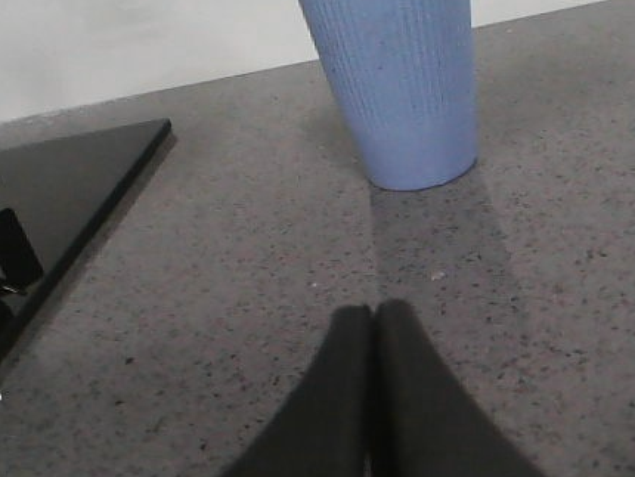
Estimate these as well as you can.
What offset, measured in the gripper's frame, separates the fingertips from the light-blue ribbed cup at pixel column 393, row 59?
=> My fingers reach the light-blue ribbed cup at pixel column 393, row 59 once I move 0.8 cm to the right, 0.5 cm up and 19.7 cm forward.
